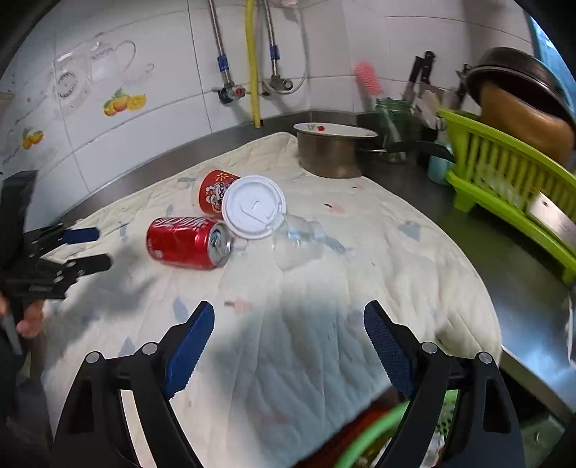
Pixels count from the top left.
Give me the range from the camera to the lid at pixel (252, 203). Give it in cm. 29.9 cm
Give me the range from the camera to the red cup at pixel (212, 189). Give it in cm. 31.7 cm
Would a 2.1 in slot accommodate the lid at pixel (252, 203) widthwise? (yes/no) no
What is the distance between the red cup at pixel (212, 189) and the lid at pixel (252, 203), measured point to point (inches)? 2.9 in
